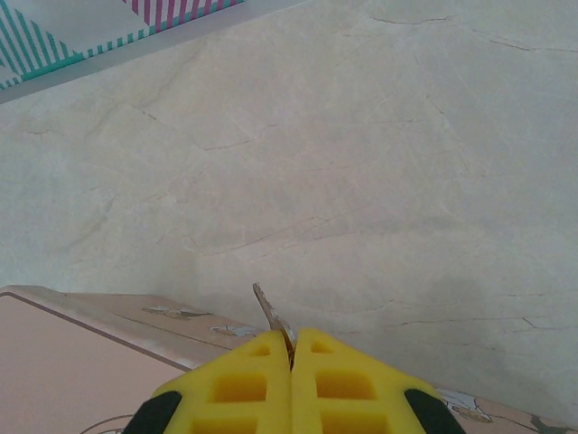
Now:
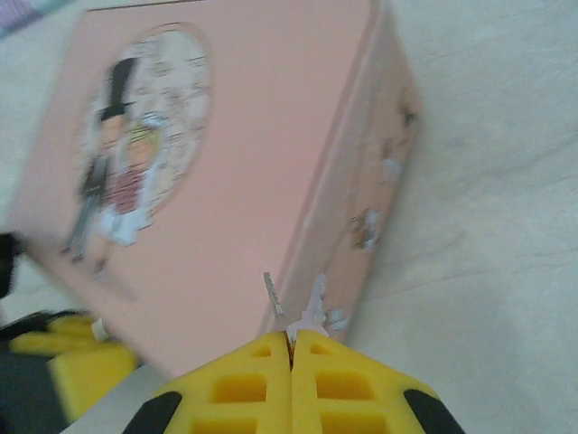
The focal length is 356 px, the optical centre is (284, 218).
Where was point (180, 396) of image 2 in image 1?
on the gripper
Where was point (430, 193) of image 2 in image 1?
out of view
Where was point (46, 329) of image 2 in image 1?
out of view
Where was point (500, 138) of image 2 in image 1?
out of view
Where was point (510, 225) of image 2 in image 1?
out of view
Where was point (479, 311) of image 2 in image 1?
out of view
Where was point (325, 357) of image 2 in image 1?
on the gripper
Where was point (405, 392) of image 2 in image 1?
on the gripper
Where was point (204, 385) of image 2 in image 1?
on the gripper
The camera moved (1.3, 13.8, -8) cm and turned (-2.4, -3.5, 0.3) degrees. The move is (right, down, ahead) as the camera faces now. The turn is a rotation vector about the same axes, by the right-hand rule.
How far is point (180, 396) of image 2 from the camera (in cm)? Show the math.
Match in image 1: it moves with the camera, so can't triangulate
Estimated depth ≈ 6.3 cm
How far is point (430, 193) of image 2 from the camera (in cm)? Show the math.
Match in image 1: out of view, so can't triangulate
Estimated depth ≈ 21.0 cm
